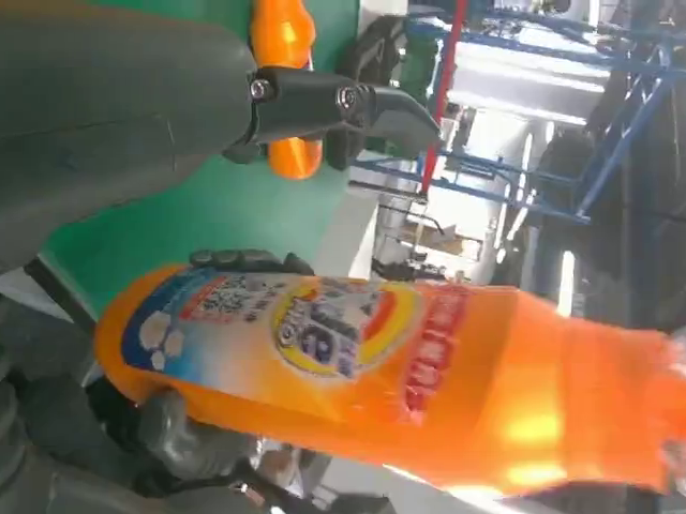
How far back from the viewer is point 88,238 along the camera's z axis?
37.0 centimetres

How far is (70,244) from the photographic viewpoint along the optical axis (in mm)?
351

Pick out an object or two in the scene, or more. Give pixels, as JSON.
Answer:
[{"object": "bottle", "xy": [405, 375]}]

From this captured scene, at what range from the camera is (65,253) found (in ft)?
1.143

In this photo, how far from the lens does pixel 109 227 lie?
0.393 m
